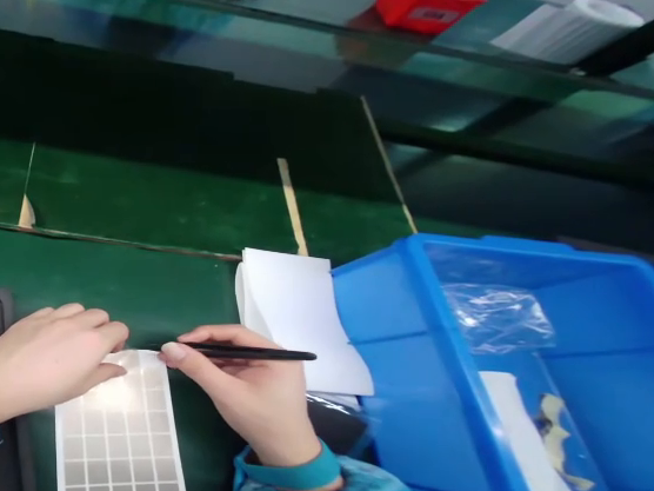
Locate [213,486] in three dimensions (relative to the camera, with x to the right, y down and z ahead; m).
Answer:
(-0.055, 0.244, 0.289)

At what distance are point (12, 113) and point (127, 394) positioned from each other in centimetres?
41.8

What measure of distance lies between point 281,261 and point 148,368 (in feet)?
0.672

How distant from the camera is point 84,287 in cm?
31.0

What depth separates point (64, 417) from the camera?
0.234 metres

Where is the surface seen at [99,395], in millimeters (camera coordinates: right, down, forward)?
(-141, 156, 264)

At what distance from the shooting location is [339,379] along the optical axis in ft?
1.399

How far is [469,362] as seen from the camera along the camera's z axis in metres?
0.381

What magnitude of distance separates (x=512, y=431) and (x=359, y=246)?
0.258 m

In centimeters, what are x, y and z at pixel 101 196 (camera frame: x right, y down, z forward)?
(-18.5, -7.9, 36.8)

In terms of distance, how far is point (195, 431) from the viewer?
0.301 meters

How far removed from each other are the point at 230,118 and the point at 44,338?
1.515 feet

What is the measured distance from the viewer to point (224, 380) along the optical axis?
0.916 feet

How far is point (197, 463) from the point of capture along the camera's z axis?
0.289 metres

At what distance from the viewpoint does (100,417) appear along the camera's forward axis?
0.255 metres

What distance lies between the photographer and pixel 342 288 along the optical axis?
47.6cm
